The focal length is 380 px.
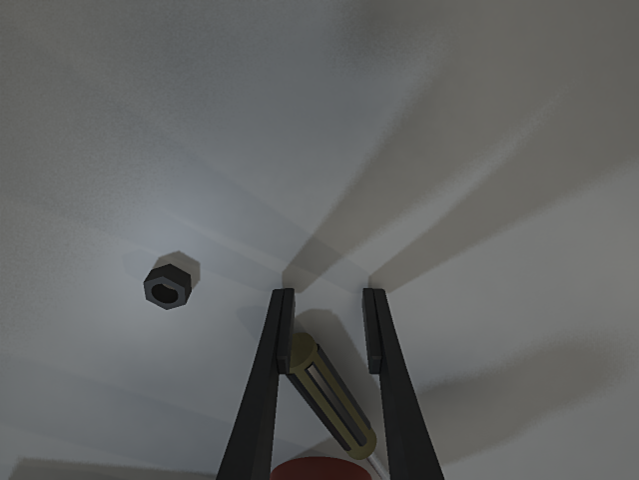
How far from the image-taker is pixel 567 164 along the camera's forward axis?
74 mm

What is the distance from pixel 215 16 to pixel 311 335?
0.078 meters

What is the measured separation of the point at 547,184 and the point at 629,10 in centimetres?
3.0

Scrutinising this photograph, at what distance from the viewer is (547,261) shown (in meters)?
0.088

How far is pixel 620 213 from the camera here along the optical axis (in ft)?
0.262

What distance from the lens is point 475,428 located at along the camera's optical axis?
5.08 inches

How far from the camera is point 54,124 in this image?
0.073 m

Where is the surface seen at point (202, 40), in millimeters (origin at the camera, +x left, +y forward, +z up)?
(20, 64, 34)

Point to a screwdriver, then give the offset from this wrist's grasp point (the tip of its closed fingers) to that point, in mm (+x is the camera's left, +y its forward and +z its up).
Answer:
(332, 401), offset (-1, 10, -30)

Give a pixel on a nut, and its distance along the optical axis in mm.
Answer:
(164, 292), 94 mm

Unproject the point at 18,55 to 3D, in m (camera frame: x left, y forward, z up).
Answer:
(0.053, 0.066, 0.032)

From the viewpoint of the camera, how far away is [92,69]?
0.067 meters

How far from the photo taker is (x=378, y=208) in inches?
3.19

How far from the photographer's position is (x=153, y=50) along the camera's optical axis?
0.065m

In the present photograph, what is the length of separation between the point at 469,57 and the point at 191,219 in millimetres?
64
